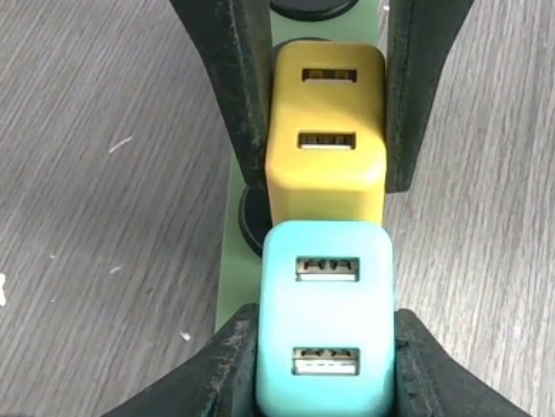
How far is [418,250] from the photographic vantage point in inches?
8.21

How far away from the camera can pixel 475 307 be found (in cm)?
19.9

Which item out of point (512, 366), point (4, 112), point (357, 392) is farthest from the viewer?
point (4, 112)

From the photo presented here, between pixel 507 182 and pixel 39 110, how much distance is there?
17.4 centimetres

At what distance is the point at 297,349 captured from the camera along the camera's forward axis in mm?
112

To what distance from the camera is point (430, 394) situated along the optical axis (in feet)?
0.289

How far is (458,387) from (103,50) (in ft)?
0.672

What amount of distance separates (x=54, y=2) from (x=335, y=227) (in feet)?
0.629

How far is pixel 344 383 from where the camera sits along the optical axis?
4.28 inches

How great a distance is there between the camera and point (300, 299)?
0.116 m

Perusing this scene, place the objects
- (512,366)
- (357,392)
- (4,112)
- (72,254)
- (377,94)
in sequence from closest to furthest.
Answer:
(357,392), (377,94), (512,366), (72,254), (4,112)

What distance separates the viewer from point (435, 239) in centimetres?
21.0

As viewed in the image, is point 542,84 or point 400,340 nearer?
point 400,340

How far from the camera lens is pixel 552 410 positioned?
0.599 ft

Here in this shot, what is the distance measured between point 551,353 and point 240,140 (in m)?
0.128

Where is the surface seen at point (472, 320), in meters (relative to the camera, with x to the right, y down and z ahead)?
(0.065, 0.037, 0.197)

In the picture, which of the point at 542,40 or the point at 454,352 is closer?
the point at 454,352

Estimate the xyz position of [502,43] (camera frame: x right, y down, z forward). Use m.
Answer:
(0.093, -0.068, 0.252)

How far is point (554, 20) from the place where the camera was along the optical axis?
258mm

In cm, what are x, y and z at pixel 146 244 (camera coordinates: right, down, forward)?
(-4.3, 1.3, 21.1)

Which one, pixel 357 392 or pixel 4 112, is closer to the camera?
pixel 357 392

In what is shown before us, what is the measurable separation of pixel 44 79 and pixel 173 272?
0.095 meters

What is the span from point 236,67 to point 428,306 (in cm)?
11.5
